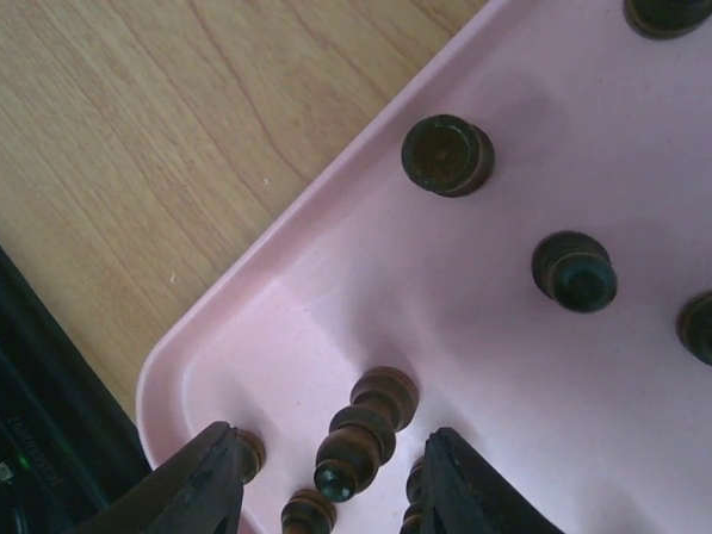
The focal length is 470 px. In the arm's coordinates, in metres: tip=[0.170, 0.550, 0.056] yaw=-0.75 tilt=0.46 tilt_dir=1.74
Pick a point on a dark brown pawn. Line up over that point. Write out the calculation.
Dark brown pawn: at (360, 444)
Going straight down, the gripper lands at: (336, 450)
Gap right in the picture ≈ 0.005 m
Gap up in the picture ≈ 0.002 m
Picture right, in the arm's axes = (cos(yaw), sin(yaw)) = (cos(-0.75), sin(-0.75)) = (0.732, -0.682)
Picture up, in the arm's axes = (-sin(yaw), cos(yaw)) = (0.682, 0.732)
Move = gap right · picture right + gap up · picture up = 0.005 · (0.732, -0.682) + 0.002 · (0.682, 0.732) = (0.005, -0.002) m
New position = tip + move = (0.170, 0.550) + (0.005, -0.002) = (0.175, 0.548) m
Distance to move = √(0.005² + (-0.002)²) = 0.005 m
Lined up before the move (within 0.02 m)? 0.005 < 0.02, so yes
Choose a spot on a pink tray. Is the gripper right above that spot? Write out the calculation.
Pink tray: at (379, 271)
Going straight down, the gripper lands at: (336, 450)
Gap right in the picture ≈ -0.001 m
Gap up in the picture ≈ 0.032 m
Picture right, in the arm's axes = (cos(yaw), sin(yaw)) = (cos(-0.75), sin(-0.75)) = (0.732, -0.682)
Picture up, in the arm's axes = (-sin(yaw), cos(yaw)) = (0.682, 0.732)
Move = gap right · picture right + gap up · picture up = -0.001 · (0.732, -0.682) + 0.032 · (0.682, 0.732) = (0.021, 0.024) m
New position = tip + move = (0.170, 0.550) + (0.021, 0.024) = (0.191, 0.574) m
Distance to move = √(0.021² + 0.024²) = 0.032 m
Lined up (within 0.02 m)? 0.032 ≥ 0.02, so no
